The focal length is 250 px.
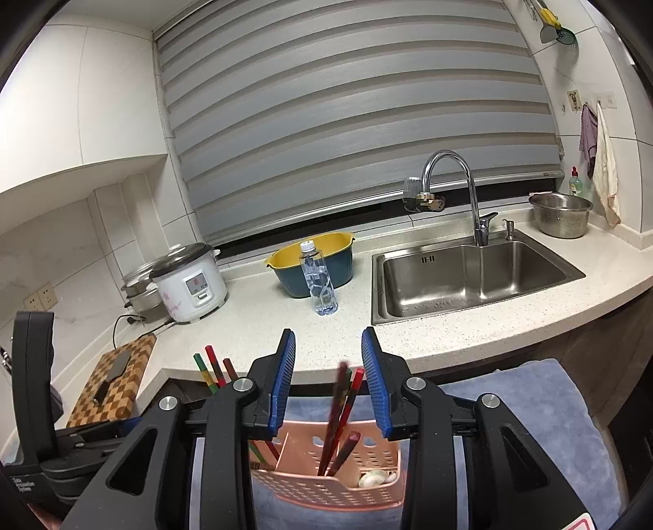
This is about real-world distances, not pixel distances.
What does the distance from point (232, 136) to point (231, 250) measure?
52.3 cm

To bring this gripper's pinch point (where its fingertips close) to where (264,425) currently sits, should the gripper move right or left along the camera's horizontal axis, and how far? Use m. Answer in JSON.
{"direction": "left", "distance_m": 0.023}

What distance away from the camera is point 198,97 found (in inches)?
31.37

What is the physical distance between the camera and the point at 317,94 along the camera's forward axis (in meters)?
0.760

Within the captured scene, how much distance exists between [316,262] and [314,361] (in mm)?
222

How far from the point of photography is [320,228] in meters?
1.016

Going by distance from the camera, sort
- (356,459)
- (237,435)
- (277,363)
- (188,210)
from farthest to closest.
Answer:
(188,210) > (356,459) > (277,363) > (237,435)

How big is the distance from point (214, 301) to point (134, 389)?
412mm

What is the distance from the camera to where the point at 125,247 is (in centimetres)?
89.5

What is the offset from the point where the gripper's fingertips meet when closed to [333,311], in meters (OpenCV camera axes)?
(0.011, 0.054, 0.477)

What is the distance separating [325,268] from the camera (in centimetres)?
58.2

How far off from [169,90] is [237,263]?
945 mm

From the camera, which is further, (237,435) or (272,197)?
(272,197)

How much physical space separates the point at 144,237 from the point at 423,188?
116.9cm

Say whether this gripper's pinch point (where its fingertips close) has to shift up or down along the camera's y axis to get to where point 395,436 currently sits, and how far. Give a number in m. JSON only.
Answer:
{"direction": "down", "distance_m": 0.021}

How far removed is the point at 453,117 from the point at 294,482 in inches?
41.77

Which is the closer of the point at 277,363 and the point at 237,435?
the point at 237,435

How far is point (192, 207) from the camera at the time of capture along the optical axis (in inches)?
39.99

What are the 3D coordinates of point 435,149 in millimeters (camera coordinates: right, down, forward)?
(390, -452, 782)

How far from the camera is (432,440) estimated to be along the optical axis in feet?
0.198

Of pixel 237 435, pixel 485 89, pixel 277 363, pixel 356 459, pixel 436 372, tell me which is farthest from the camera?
pixel 485 89

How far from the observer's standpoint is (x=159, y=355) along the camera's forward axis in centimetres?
61.2

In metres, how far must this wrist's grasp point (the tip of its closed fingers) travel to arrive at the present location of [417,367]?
0.335

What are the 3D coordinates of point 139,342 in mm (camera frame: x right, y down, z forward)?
(-644, 235, 666)

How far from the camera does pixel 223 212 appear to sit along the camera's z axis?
3.295 feet

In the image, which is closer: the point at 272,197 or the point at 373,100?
the point at 373,100

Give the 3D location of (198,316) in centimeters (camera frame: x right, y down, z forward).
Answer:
(-43.2, 14.4, 76.1)
